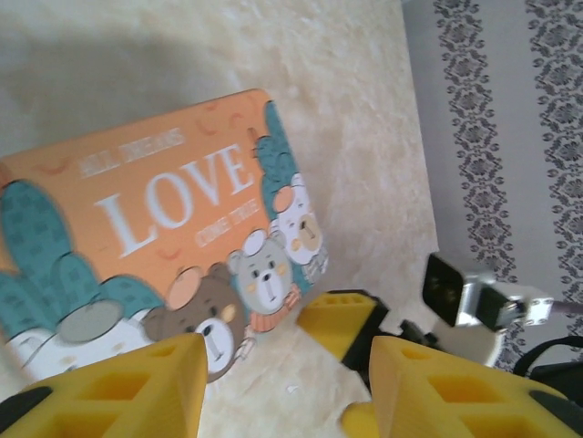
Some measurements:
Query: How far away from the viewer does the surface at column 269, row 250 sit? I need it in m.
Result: 0.209 m
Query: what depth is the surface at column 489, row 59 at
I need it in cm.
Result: 60.9 cm
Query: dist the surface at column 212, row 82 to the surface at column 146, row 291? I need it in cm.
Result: 19.2 cm
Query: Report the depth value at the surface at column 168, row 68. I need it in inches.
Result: 10.0 in
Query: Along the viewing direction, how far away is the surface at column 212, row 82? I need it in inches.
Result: 11.1 in
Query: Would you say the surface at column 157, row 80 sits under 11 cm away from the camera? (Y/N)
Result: N
